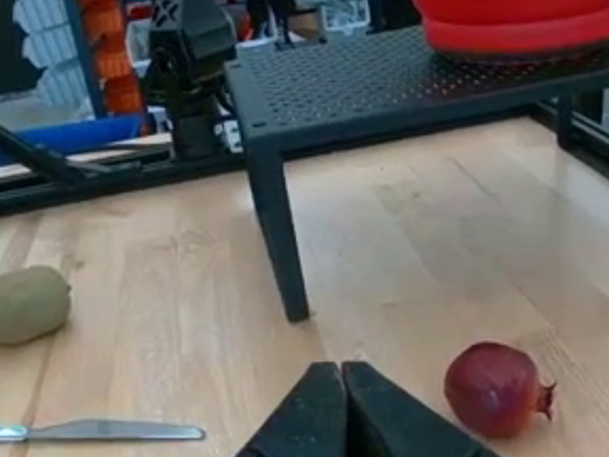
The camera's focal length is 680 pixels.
(1) Suppose the photo fades out column by column, beginning on the right. Is the dark-red fruit at (x=493, y=392) gone before the middle of the picture? Format: JSON
Solution: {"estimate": "yes"}
(2) To push the dark-red fruit at (x=493, y=392) aside, should the gripper travel along the left or right part of the frame? Format: JSON
Solution: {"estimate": "right"}
